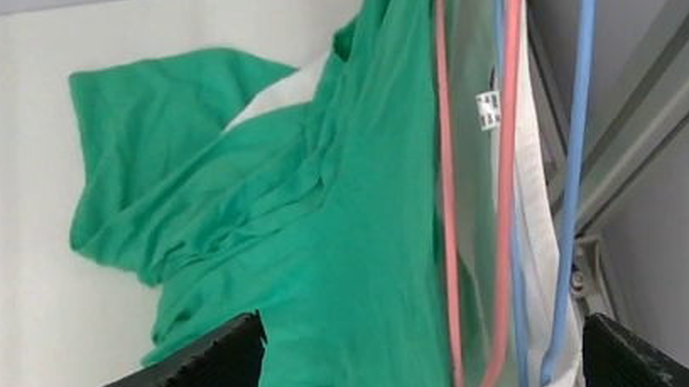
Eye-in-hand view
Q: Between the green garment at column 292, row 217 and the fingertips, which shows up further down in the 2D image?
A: In the 2D image, the fingertips appear further down.
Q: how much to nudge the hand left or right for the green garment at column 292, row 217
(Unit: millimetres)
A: Close to 103 mm left.
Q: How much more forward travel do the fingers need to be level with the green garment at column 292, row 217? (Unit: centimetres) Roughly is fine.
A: I'd say 25 cm.
